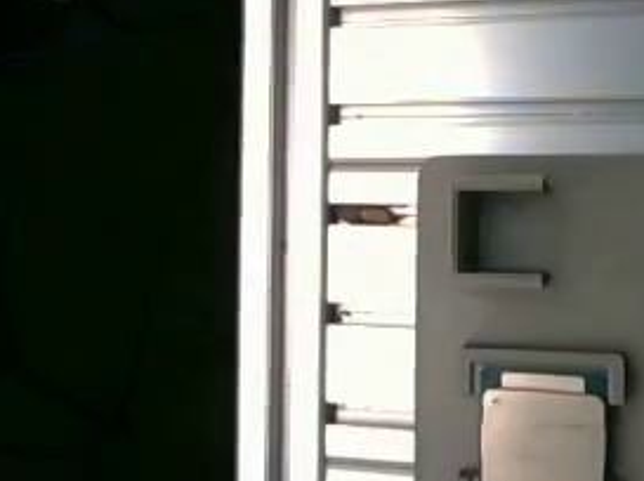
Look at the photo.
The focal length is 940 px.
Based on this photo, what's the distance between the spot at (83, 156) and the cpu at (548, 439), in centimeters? 104.2 cm
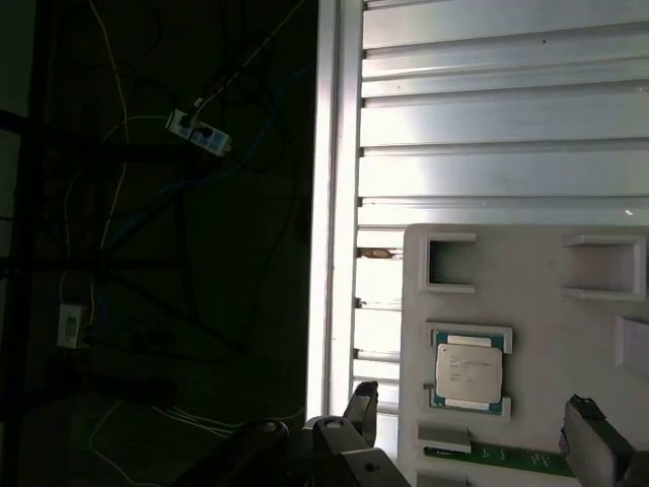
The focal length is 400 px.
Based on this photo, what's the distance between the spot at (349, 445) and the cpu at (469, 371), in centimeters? 19.7 cm
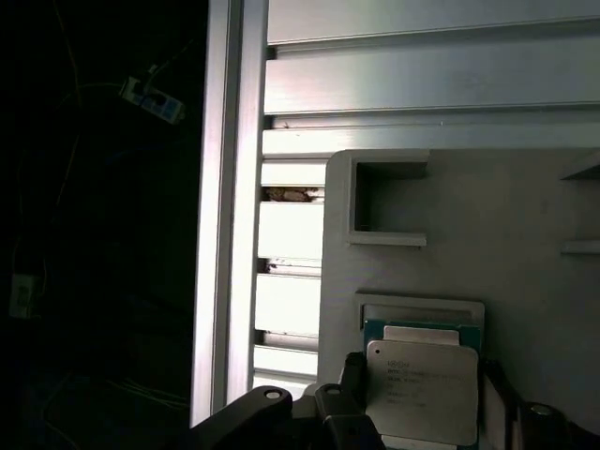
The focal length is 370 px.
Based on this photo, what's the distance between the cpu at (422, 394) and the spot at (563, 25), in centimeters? 17.1 cm
